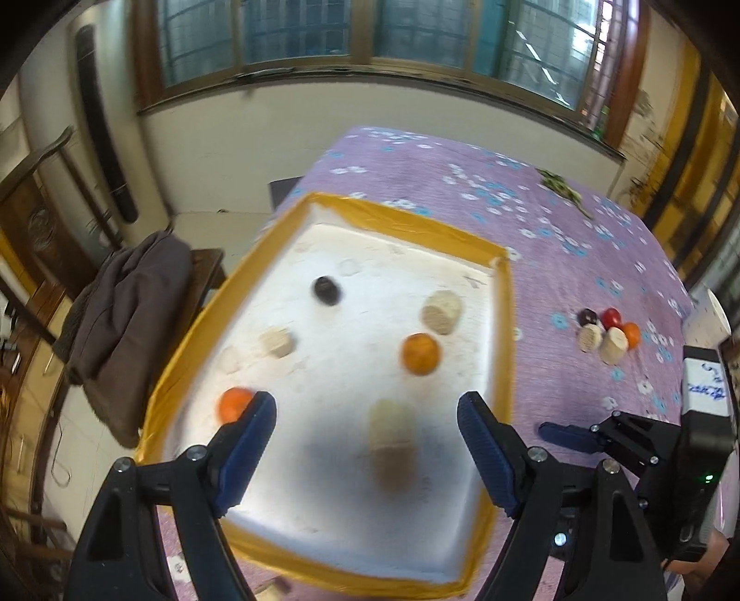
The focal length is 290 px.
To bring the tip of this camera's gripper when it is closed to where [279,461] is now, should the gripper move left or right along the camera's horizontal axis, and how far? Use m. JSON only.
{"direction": "left", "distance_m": 0.058}

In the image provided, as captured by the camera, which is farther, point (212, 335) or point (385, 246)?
point (385, 246)

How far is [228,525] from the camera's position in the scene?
0.415 ft

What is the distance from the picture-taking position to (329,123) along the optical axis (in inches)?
42.27

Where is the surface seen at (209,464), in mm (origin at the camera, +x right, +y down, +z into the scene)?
(-46, 43, 67)

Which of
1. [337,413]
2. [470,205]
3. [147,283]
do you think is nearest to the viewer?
[337,413]

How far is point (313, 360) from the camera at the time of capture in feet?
0.718

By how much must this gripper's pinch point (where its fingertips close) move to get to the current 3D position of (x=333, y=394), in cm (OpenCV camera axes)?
(-2.4, 2.1, 7.4)

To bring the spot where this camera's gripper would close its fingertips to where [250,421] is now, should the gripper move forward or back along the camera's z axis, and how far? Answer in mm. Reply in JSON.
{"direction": "back", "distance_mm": 41}

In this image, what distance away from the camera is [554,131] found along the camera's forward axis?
861mm

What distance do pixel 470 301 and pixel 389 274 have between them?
0.086 metres

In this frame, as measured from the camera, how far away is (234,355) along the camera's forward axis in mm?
212

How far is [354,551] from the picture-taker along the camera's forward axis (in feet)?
0.455

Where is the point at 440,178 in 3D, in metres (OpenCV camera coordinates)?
(0.127, -0.238, 0.430)

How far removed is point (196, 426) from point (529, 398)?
273 millimetres

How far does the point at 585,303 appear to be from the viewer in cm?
28.4

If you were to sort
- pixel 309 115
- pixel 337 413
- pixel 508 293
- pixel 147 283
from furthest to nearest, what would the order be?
pixel 309 115 → pixel 147 283 → pixel 508 293 → pixel 337 413

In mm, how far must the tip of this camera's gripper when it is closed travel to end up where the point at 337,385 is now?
83

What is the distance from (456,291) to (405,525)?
0.218m

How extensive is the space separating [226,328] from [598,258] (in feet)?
1.753

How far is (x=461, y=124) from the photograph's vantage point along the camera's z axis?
0.979 meters

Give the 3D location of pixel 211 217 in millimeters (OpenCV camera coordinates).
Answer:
(-986, -649, 1544)

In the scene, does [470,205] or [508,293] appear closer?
[508,293]

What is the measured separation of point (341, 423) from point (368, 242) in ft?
0.643

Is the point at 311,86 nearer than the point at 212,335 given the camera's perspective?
No

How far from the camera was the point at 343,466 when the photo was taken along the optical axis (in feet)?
0.572

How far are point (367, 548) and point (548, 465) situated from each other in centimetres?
14.1
